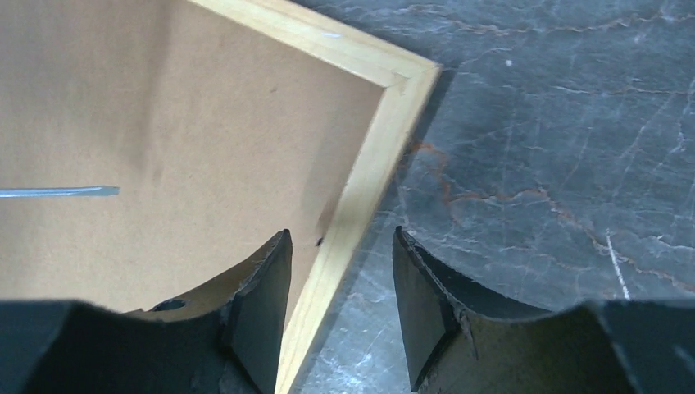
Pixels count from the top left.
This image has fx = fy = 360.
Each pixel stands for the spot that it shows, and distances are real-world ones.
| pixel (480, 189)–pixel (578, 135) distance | 0.04 m |
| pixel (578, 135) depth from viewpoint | 0.13 m |
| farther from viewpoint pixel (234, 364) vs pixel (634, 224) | Pixel (634, 224) |
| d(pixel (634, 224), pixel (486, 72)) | 0.08 m |
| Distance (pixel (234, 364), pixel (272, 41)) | 0.13 m |
